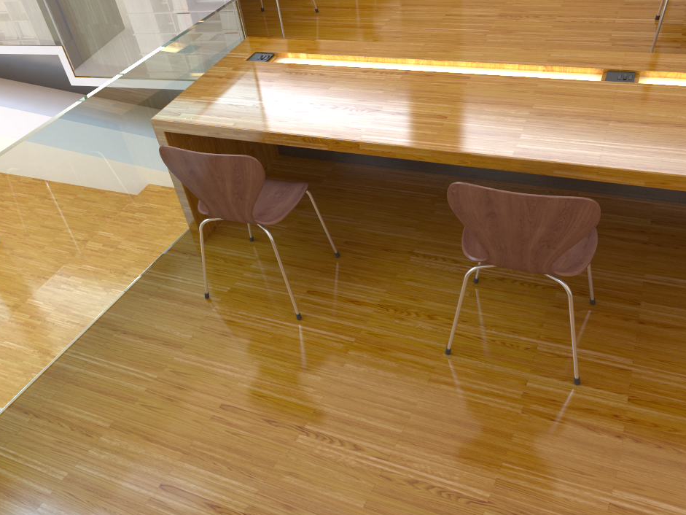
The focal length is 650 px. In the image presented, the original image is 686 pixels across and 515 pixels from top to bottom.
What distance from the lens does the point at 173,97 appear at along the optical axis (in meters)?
2.62

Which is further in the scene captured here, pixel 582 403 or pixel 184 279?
pixel 184 279

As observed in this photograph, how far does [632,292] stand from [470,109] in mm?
854

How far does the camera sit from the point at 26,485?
1988mm

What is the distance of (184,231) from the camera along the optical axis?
2.86m

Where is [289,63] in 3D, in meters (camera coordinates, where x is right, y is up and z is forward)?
(-0.22, 0.79, 2.65)

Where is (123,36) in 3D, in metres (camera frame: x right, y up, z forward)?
(-1.08, 1.09, 3.17)

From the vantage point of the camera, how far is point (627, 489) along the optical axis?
1744 millimetres

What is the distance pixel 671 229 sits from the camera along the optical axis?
249 centimetres

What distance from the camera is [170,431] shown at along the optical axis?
6.80ft

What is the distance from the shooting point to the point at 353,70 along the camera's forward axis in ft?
8.27

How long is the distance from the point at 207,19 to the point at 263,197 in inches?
35.3

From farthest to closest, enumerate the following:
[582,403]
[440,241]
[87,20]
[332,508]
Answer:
[87,20], [440,241], [582,403], [332,508]

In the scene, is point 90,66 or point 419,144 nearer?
point 419,144

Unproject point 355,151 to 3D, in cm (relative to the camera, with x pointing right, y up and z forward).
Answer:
(4, 35, 214)

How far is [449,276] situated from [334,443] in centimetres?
81

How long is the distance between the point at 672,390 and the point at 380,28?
2298 mm

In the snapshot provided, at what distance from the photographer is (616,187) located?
2.66 metres

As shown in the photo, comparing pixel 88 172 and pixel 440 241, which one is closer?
pixel 88 172

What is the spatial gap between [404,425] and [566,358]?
1.88ft

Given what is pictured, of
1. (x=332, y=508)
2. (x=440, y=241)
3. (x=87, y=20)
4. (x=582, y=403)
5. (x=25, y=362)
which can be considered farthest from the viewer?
(x=87, y=20)

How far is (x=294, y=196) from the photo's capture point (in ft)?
7.56

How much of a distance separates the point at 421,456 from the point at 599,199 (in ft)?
4.62
